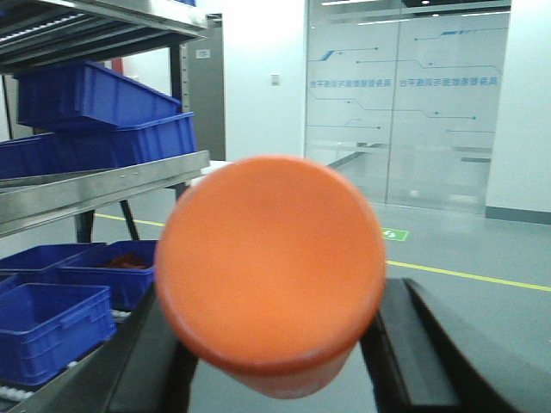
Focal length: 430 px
Is the camera more than 10 cm away from the small bright orange capacitor cylinder at (269,259)?
no
the depth at the broad shiny lip at (95,184)?
102.6 cm
Which one is more distant from the lens: the point at (405,284) or the point at (10,348)?
the point at (10,348)
Quick one: depth of the point at (496,357)?
7.6 cm
